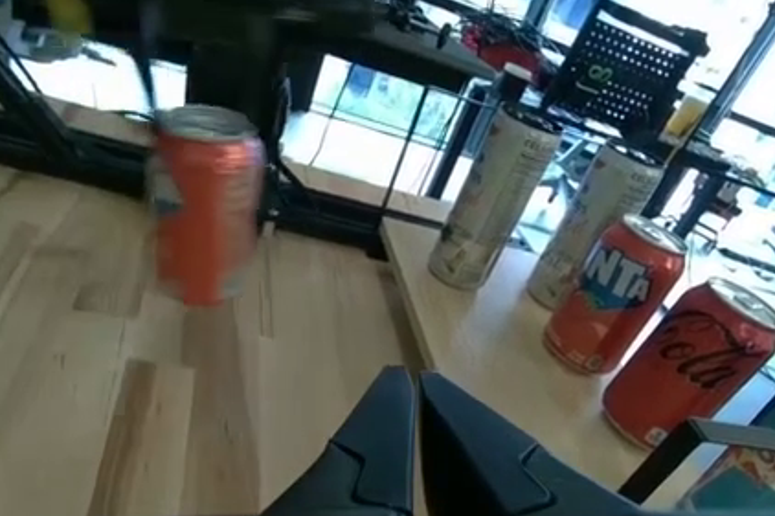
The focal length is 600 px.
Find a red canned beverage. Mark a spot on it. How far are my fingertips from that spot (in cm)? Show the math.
Where the fingertips would meet: at (428, 393), depth ~ 10.9 cm
Red canned beverage: at (709, 346), depth ~ 37.6 cm
Forward = object depth - fingertip depth = 37.6 - 10.9 = 26.7 cm
Right of the fingertips ~ 20.5 cm
Down from the fingertips ~ 1.6 cm
Distance = sqrt(forward**2 + right**2 + down**2) = sqrt(26.7**2 + 20.5**2 + 1.6**2) = 33.7 cm
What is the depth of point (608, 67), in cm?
214.1
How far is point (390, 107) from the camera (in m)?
3.452
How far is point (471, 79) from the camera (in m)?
0.987
